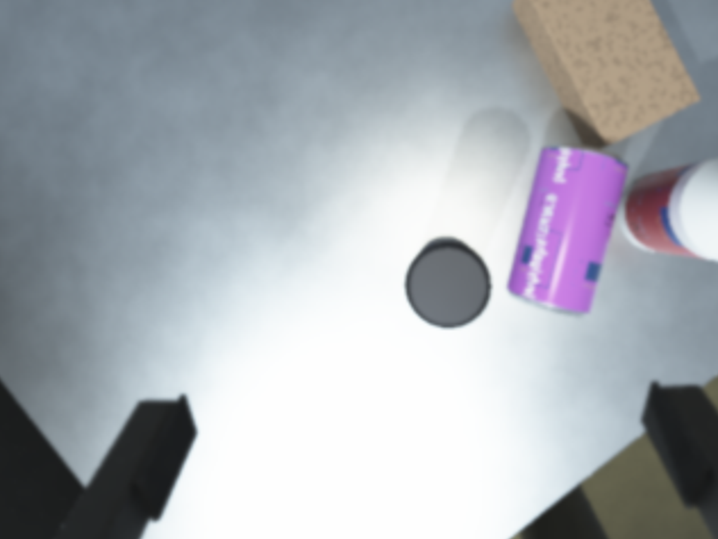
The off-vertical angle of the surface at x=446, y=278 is 90°.
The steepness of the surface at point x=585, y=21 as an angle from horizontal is 0°.
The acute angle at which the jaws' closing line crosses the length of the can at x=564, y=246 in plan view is 74°.
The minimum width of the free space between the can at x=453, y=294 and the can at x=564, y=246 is 22 millimeters.
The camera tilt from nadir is 11°.
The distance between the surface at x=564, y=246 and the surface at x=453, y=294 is 109 millimeters.
